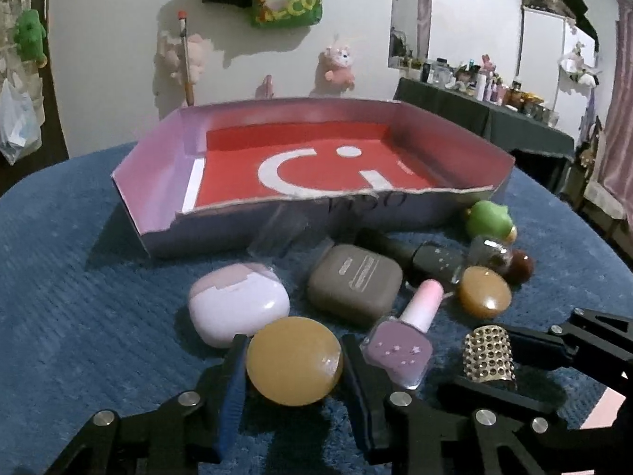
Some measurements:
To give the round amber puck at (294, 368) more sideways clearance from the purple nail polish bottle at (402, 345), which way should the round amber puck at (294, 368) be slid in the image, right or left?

Left

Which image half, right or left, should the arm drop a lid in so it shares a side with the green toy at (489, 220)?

Right

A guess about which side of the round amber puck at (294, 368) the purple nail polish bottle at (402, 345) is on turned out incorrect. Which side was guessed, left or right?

Left

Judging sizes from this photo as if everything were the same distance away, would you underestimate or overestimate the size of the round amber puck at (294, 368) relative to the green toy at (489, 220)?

Overestimate

